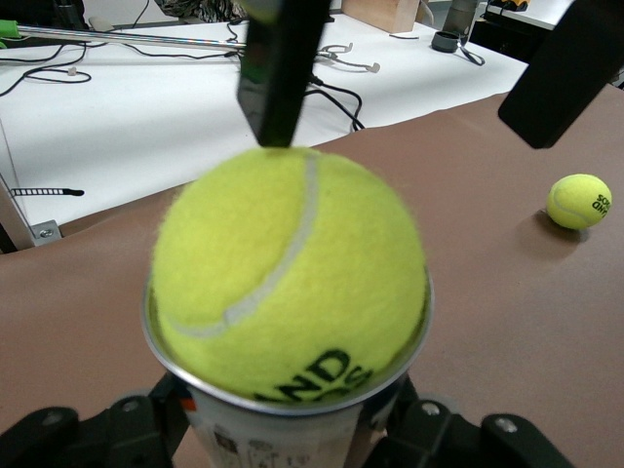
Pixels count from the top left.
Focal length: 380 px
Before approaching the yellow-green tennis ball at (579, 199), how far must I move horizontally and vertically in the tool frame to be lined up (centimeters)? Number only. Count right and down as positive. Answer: [31.7, -8.3]
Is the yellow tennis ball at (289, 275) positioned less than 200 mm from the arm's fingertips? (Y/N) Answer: Y
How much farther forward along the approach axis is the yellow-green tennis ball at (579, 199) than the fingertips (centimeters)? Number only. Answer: 27.9
